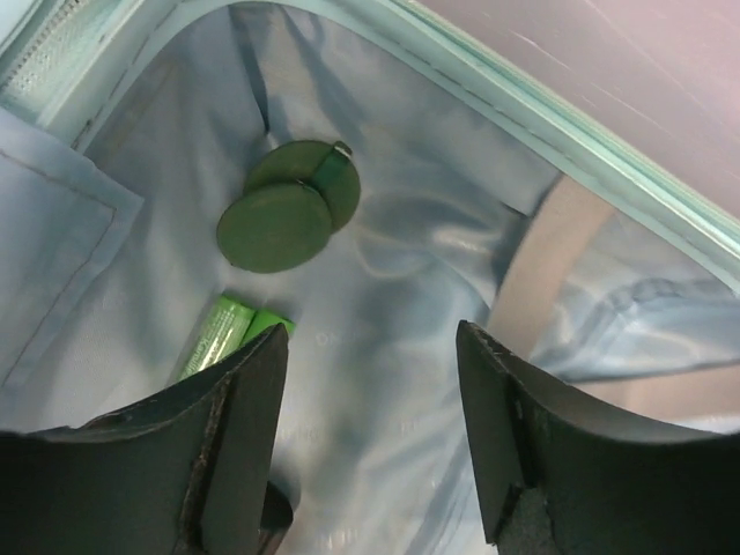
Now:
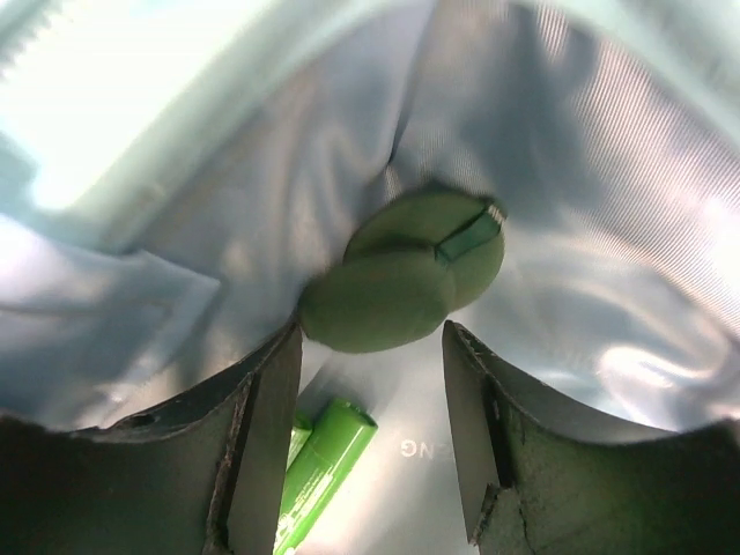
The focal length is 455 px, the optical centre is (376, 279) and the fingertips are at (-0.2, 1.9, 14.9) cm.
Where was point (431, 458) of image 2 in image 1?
[339, 343]
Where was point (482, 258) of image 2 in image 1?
[344, 185]
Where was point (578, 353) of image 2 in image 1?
[416, 237]
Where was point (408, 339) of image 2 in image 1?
[306, 257]
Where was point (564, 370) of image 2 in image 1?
[411, 251]
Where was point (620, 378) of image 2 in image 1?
[445, 248]
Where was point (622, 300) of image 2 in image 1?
[435, 193]
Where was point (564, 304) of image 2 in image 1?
[404, 207]
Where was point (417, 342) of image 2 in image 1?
[316, 258]
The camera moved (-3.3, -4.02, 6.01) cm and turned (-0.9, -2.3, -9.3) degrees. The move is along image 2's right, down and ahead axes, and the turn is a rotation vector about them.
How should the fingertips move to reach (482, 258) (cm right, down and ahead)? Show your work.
Same point in image 1: (344, 185)
Lens distortion: small
Corrected for the turn = (344, 185) rotated by (0.9, 2.3, 9.3) degrees = (378, 175)
Shift in x = 378 - 482 = -104 px
Pixels from centre = 378 - 376 = 2 px
Depth = (focal length * move right - pixels from centre * move ahead) / shift = (455 * (-3.3) - 2 * 6.01) / (-104) = (-1501.5 - 12.02) / (-104) = -1513.52 / (-104) = 14.6 cm
Right of the camera = (x - centre x) * depth / focal length = (482 - 376) * 14.6 / 455 = 3.4 cm
Down from the camera = (y - centre y) * depth / focal length = (258 - 279) * 14.6 / 455 = -0.7 cm
From the fingertips = (right, down, depth) - fingertips = (3.4, -0.7, 14.6) - (-0.2, 1.9, 14.9) = (3.6, -2.6, -0.3) cm
Between the fingers? no
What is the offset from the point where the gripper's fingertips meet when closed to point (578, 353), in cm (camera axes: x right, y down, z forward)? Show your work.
Same point in image 1: (416, 237)
Lens distortion: small
Corrected for the turn = (416, 237) rotated by (0.9, 2.3, 9.3) degrees = (441, 238)
Shift in x = 441 - 578 = -137 px
Pixels from centre = 441 - 376 = 65 px
Depth = (focal length * move right - pixels from centre * move ahead) / shift = (455 * (-3.3) - 65 * 6.01) / (-137) = (-1501.5 - 390.65) / (-137) = -1892.15 / (-137) = 13.8 cm
Right of the camera = (x - centre x) * depth / focal length = (578 - 376) * 13.8 / 455 = 6.1 cm
Down from the camera = (y - centre y) * depth / focal length = (353 - 279) * 13.8 / 455 = 2.2 cm
From the fingertips = (right, down, depth) - fingertips = (6.1, 2.2, 13.8) - (-0.2, 1.9, 14.9) = (6.3, 0.3, -1.1) cm
Between the fingers? no
